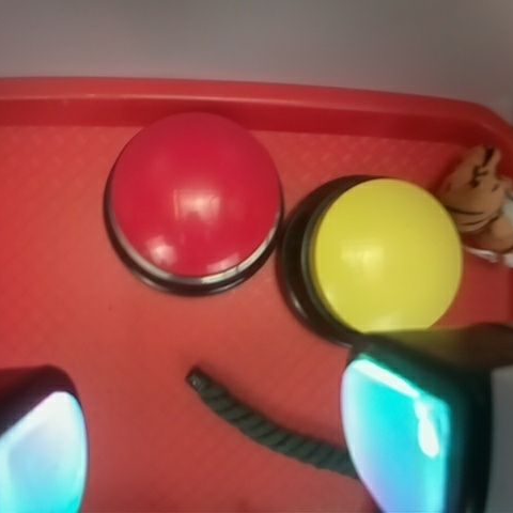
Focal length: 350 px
how wide the red button at <195, 195> is? 2.9 in
If I'm looking through this camera, how far away is the red button at <195, 195>? 5.6 in
